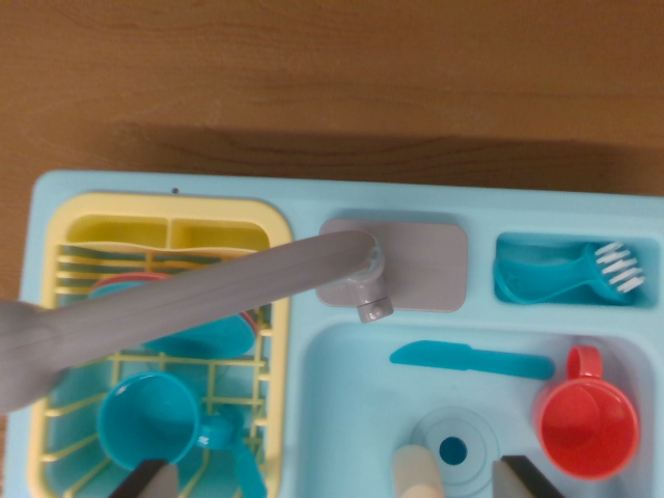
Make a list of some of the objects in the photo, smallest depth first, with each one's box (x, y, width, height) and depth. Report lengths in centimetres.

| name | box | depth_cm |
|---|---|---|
| gray faucet | [0, 231, 393, 182] | 17.5 |
| beige cylinder | [392, 445, 52, 53] | 36.6 |
| blue brush | [494, 243, 150, 62] | 37.3 |
| yellow dish rack | [28, 193, 264, 305] | 39.1 |
| red cup | [532, 345, 107, 135] | 41.5 |
| blue cup | [98, 371, 169, 127] | 41.8 |
| blue brush | [390, 340, 165, 41] | 42.4 |
| light blue toy sink | [21, 172, 643, 326] | 42.5 |

